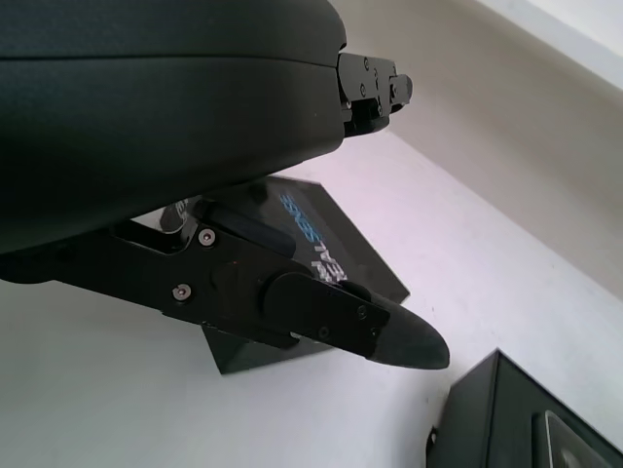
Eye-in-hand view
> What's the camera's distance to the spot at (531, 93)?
46.4 cm.
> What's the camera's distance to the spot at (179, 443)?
13.1 cm.
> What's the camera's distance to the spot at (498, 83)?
47.6 cm.
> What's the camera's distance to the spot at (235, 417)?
14.7 cm.
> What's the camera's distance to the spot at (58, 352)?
13.4 cm.
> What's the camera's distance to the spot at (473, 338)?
27.7 cm.
